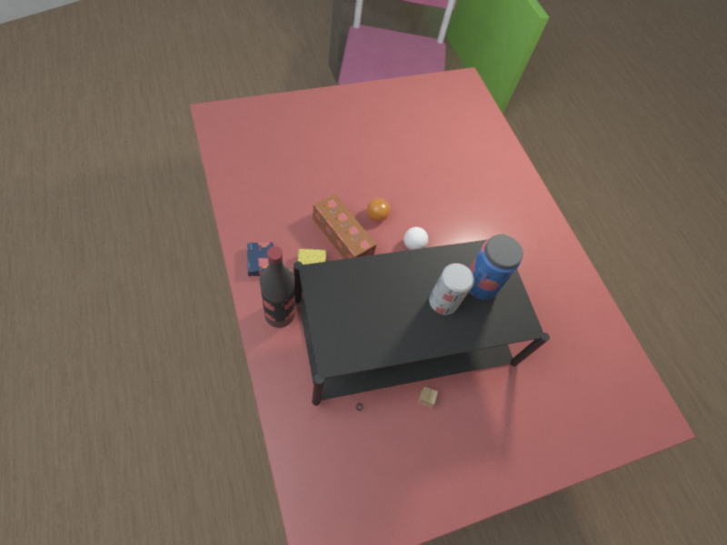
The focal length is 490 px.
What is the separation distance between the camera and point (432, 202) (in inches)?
57.80

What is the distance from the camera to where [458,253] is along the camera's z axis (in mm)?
1169

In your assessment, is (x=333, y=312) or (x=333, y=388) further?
(x=333, y=388)

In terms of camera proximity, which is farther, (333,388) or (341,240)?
(341,240)

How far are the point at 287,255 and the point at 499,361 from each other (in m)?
0.615

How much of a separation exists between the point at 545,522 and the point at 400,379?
991 mm

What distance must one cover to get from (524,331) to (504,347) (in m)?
0.181

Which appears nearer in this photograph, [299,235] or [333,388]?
[333,388]

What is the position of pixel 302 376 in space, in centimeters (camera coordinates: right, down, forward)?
(-14.6, 24.8, 117.1)

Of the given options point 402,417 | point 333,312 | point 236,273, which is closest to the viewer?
point 333,312

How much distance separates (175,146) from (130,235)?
1.698ft

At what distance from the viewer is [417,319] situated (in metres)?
1.074

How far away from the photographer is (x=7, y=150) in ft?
7.251

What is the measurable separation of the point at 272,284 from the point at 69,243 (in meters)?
1.422

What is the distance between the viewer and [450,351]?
1.047 m

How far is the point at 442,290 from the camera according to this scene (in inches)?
39.82

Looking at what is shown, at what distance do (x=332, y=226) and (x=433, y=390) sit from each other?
19.29 inches

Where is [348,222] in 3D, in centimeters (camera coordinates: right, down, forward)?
(-4.0, -13.2, 131.3)

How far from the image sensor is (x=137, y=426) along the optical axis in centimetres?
172.3

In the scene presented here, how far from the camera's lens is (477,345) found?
3.481ft

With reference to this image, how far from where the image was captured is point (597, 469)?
1148 millimetres

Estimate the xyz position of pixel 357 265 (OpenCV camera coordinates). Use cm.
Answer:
(-1.3, -1.6, 112.1)

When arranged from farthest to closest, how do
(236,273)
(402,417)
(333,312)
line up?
(236,273) → (402,417) → (333,312)
